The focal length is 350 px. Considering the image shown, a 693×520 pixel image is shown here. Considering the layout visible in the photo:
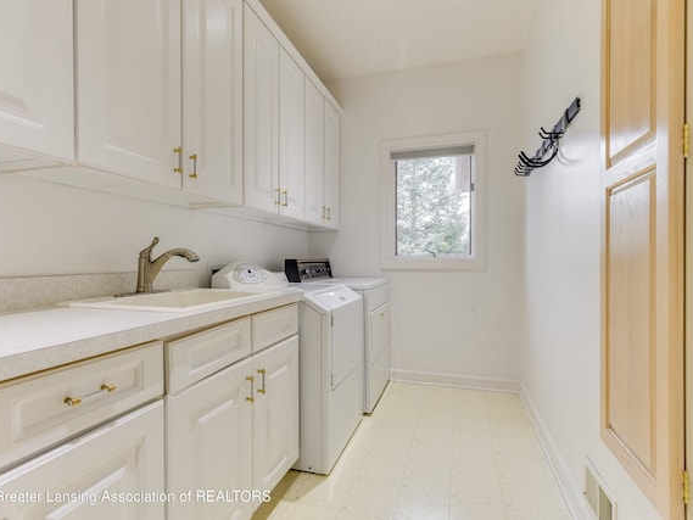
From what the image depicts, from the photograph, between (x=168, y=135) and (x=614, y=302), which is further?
(x=168, y=135)

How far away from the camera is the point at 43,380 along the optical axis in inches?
25.4

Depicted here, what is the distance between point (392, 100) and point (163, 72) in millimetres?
2233

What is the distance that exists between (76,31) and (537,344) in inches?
102

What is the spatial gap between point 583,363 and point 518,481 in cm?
74

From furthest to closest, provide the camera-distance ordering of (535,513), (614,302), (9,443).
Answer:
(535,513) > (614,302) > (9,443)

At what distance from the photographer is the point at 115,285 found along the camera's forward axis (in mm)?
1411

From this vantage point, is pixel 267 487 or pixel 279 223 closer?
pixel 267 487

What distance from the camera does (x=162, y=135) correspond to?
1.27m

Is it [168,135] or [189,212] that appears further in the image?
[189,212]

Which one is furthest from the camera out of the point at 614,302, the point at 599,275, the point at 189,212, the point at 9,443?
the point at 189,212

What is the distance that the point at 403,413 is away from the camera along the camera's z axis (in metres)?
2.44

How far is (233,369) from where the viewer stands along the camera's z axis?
1188 millimetres

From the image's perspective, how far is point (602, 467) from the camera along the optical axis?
1.20 meters

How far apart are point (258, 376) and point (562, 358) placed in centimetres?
140

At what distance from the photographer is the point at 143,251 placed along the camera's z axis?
1418 millimetres

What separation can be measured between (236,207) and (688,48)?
1678mm

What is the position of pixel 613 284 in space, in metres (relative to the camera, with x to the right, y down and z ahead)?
(0.77, 0.07, 1.02)

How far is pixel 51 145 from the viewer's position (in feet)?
3.02

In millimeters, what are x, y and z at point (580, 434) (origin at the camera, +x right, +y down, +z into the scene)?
(937, 697, 1422)

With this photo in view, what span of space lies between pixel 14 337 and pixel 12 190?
0.67 m

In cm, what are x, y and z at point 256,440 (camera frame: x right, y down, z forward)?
(-33, 66, 130)

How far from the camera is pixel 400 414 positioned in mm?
2424
